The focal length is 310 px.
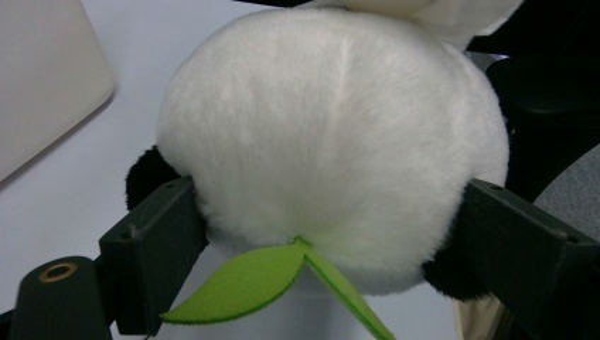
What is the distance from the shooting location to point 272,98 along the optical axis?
7.7cm

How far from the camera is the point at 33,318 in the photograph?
0.047 metres

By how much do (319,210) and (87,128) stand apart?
10.77 inches

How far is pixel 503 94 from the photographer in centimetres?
30.3

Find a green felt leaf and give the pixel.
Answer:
(244, 282)

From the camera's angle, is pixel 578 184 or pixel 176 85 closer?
pixel 176 85

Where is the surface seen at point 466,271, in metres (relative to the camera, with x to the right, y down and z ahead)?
(0.047, 0.029, 0.087)

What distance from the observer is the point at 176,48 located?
1.122 ft

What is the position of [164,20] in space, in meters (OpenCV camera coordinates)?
(-0.165, -0.183, 0.373)

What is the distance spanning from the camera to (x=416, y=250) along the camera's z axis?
0.084 meters

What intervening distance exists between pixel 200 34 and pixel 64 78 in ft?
0.541

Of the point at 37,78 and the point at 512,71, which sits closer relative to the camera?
the point at 37,78

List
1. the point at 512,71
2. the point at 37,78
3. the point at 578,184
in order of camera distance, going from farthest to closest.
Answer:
1. the point at 578,184
2. the point at 512,71
3. the point at 37,78

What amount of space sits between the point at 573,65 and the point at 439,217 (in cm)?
37.3

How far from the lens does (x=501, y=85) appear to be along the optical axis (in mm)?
309

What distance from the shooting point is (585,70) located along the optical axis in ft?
1.057

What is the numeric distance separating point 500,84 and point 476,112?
0.283m

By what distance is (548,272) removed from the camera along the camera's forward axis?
0.062 meters
